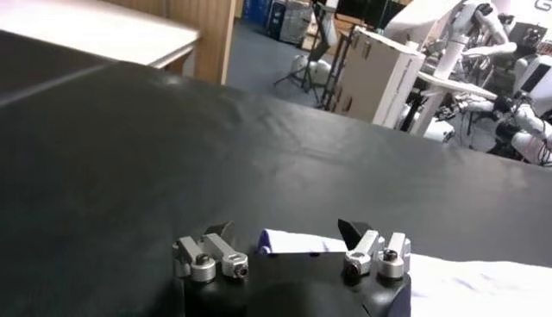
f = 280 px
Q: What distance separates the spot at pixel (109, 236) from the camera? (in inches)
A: 8.6 inches
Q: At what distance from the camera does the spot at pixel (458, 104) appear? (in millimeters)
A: 2011 millimeters
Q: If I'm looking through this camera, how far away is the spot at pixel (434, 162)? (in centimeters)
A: 49.0 centimeters
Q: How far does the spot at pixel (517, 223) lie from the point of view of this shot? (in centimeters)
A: 38.2 centimeters
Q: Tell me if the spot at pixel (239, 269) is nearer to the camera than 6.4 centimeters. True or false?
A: false
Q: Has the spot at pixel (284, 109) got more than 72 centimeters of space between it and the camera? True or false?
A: false
